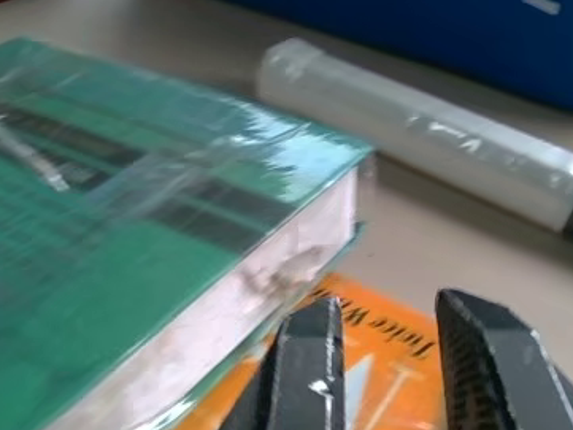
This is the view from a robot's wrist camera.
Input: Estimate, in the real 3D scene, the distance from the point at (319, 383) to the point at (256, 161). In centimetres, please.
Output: 10.6
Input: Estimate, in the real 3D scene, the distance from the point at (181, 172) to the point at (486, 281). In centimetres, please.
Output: 9.6
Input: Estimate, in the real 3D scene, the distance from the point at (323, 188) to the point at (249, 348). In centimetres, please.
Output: 4.4
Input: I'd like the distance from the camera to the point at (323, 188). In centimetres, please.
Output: 16.1
